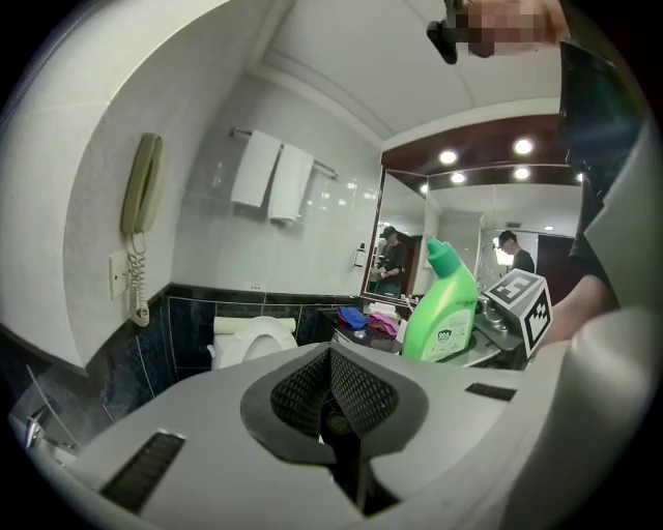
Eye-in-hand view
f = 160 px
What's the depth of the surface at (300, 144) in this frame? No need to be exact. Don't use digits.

seventy-seven centimetres

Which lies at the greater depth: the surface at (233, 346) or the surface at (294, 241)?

the surface at (294, 241)

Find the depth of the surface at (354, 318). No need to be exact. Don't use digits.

eighty-four centimetres

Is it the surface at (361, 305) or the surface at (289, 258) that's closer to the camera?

the surface at (289, 258)

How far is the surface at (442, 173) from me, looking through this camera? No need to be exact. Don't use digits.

ninety-six centimetres

